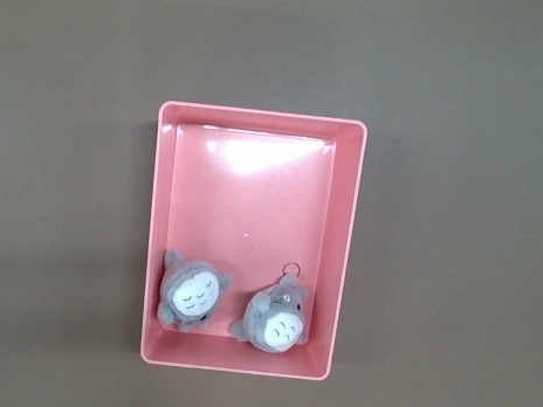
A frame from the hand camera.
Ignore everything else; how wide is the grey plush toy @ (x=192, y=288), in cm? 7.7 cm
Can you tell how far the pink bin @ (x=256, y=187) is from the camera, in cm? 62.9 cm
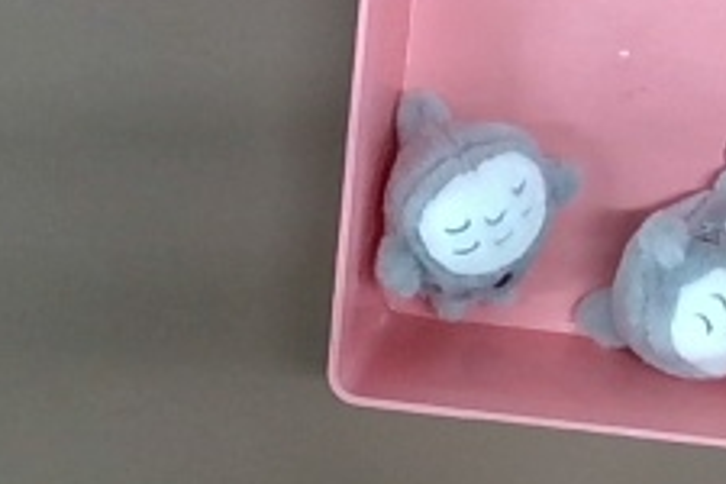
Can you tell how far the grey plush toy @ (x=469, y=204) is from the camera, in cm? 58.9 cm
